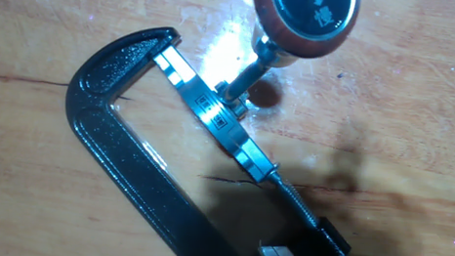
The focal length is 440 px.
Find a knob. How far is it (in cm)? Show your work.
Location: (306, 7)
Opposite edges: (258, 18), (355, 18)
Apparent size = 355 - 258 = 97 px
Actual size ~ 3.7 cm
Distance = focal length * actual size / apparent size = 440 * 3.7 / 97 = 16.8 cm
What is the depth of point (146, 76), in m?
0.43
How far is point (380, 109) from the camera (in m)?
0.42
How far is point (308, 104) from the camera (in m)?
0.42
